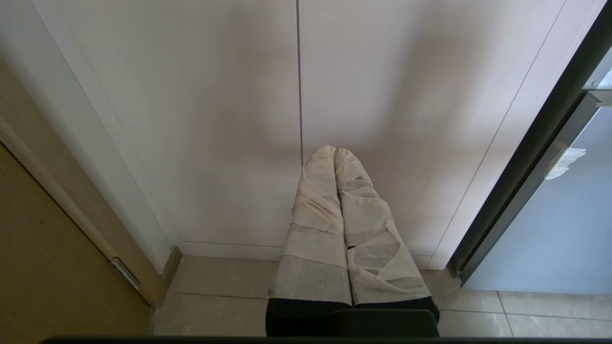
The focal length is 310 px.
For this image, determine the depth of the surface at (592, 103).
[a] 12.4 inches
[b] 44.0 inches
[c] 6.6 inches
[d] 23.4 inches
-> [d]
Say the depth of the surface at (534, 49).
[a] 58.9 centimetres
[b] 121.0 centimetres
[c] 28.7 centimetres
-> [a]
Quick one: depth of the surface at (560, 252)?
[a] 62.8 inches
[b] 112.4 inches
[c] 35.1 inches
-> [c]
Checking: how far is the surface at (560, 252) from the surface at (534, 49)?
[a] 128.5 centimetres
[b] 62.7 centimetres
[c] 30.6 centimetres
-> [b]
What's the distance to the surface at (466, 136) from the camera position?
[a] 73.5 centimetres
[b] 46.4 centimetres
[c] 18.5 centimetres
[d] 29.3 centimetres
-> [a]
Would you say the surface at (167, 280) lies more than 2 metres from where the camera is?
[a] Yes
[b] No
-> [b]
